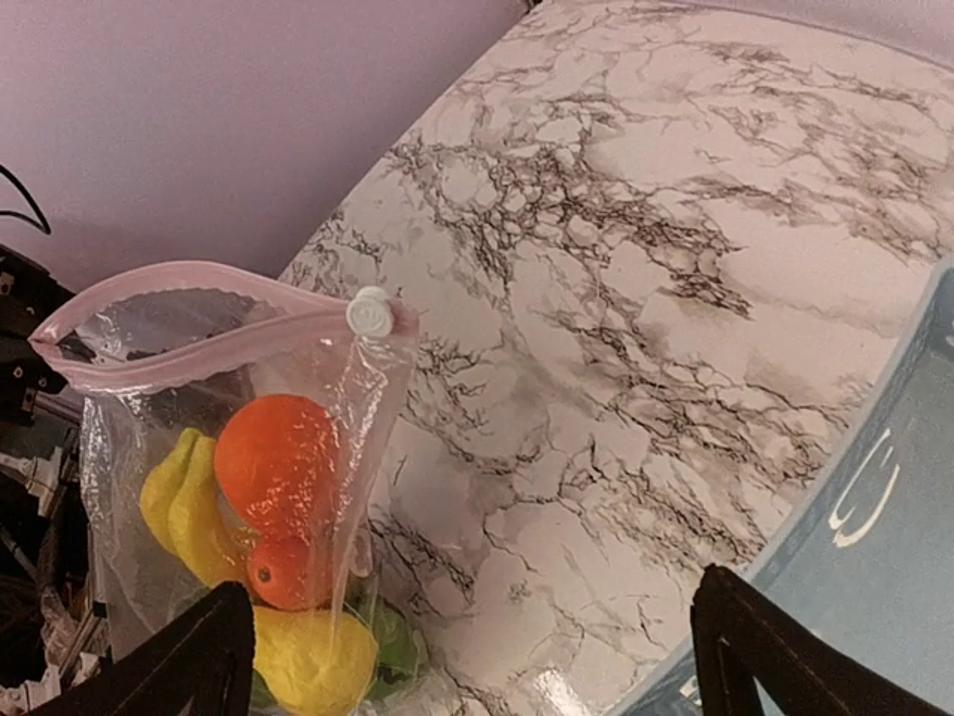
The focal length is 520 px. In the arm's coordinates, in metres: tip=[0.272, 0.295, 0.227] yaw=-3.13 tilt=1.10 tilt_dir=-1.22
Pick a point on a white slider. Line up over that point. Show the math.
White slider: pixel (368, 312)
Where the gripper would land: (677, 612)
Offset right in the picture ≈ -0.042 m
Offset up in the picture ≈ 0.094 m
Picture right, in the arm's axes = (cos(yaw), sin(yaw)) = (cos(-3.13), sin(-3.13)) = (-1.000, -0.012)
Picture up, in the arm's axes = (-sin(yaw), cos(yaw)) = (0.012, -1.000)
Move = offset right × picture right + offset up × picture up = -0.042 × (-1.000, -0.012) + 0.094 × (0.012, -1.000) = (0.043, -0.093) m
Target = tip + move = (0.272, 0.295) + (0.043, -0.093) = (0.315, 0.202) m
Distance to move = √(0.043² + (-0.093)²) = 0.102 m
Already lined up (within 0.02 m)? 0.102 ≥ 0.02, so no
